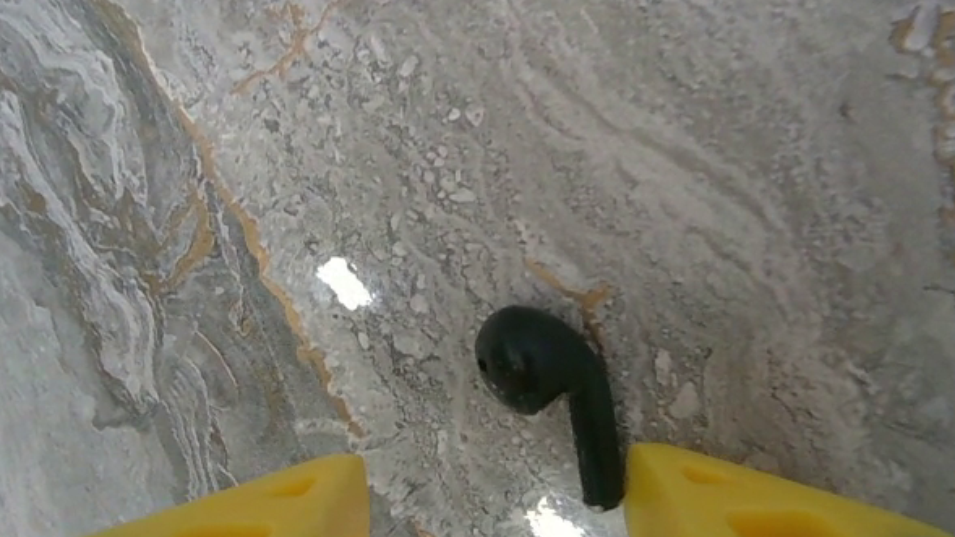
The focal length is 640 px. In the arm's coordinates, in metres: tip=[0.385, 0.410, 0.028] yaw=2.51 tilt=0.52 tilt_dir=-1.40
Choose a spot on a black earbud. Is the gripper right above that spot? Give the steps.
Black earbud: at (531, 357)
Where the gripper would land: (517, 452)
Offset right in the image ≈ 0.006 m
Offset up in the image ≈ 0.018 m
Image right, in the arm's axes = (cos(yaw), sin(yaw)) = (cos(2.51), sin(2.51)) = (-0.807, 0.590)
Image up, in the arm's axes = (-sin(yaw), cos(yaw)) = (-0.590, -0.807)
Move = offset right × image right + offset up × image up = 0.006 × (-0.807, 0.590) + 0.018 × (-0.590, -0.807) = (-0.015, -0.011) m
Target = tip + move = (0.385, 0.410) + (-0.015, -0.011) = (0.370, 0.399) m
Distance to move = √((-0.015)² + (-0.011)²) = 0.019 m
Lined up (within 0.02 m)? 0.019 < 0.02, so yes
